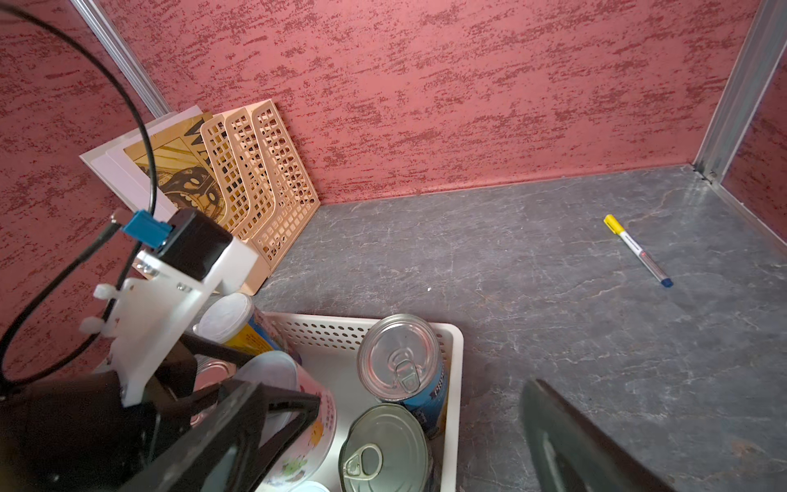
TCP delta to the silver-topped can @ (386, 460) (centimeters; positive means left and up and forward) = [0, -16, 6]
fingertips to the basket @ (326, 339) (centimeters) = 33
hand lateral shift for the blue-labelled can @ (400, 359) (centimeters; use signs: + is left) = -1
forward reach from the gripper tips to the blue-labelled can @ (400, 359) (centimeters) = 13
